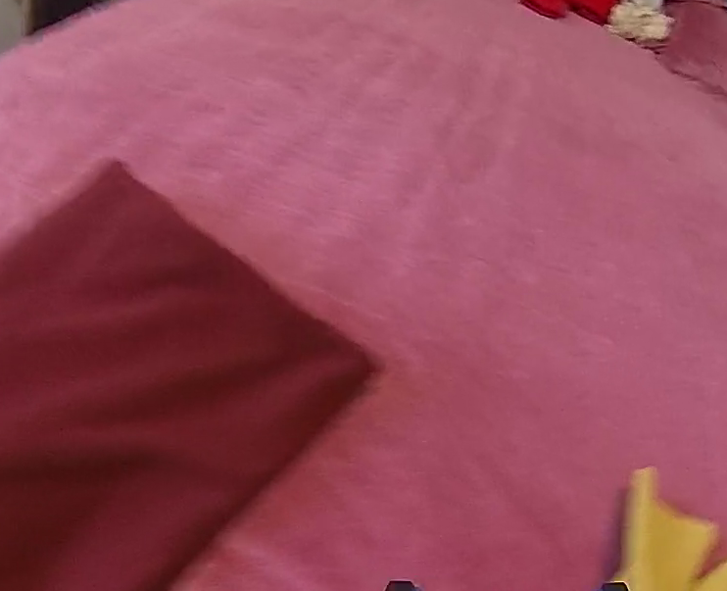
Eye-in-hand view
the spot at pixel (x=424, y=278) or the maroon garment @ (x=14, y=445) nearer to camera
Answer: Of the spot at pixel (x=424, y=278) and the maroon garment @ (x=14, y=445), the camera is closer to the maroon garment @ (x=14, y=445).
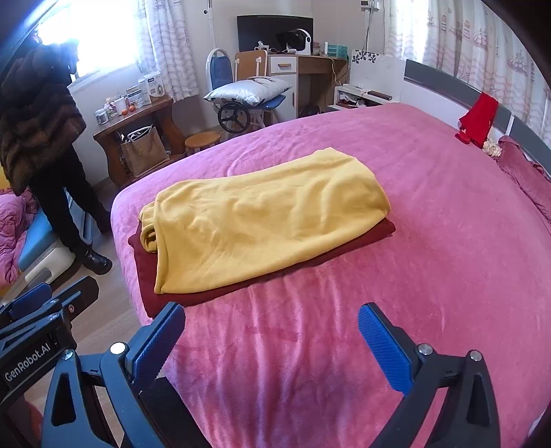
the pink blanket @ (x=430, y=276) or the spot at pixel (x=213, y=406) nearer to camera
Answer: Of the pink blanket @ (x=430, y=276) and the spot at pixel (x=213, y=406), the camera is closer to the spot at pixel (x=213, y=406).
